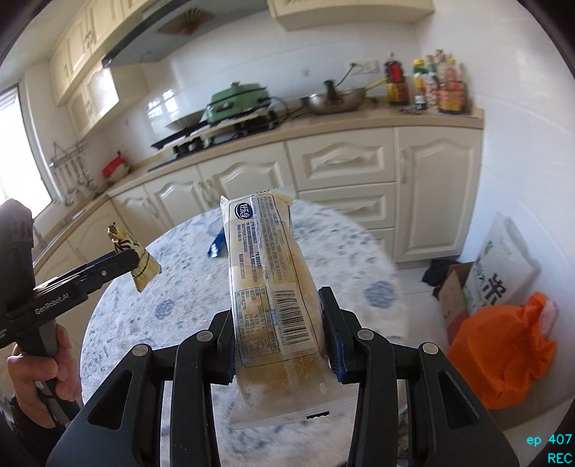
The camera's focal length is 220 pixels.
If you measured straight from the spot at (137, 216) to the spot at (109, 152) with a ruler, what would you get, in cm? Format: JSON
{"value_cm": 99}
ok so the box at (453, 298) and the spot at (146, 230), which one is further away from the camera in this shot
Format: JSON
{"value": "spot at (146, 230)"}
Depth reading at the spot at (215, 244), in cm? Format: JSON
{"value_cm": 39}
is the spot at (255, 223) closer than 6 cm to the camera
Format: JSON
{"value": false}
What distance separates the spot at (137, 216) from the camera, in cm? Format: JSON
{"value_cm": 121}
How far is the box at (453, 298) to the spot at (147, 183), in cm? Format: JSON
{"value_cm": 158}
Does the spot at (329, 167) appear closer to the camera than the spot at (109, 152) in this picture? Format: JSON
{"value": true}
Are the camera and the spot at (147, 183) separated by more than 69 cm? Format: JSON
{"value": true}
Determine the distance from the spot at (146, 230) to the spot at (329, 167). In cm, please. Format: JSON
{"value_cm": 118}
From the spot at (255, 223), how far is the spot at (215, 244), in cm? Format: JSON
{"value_cm": 29}
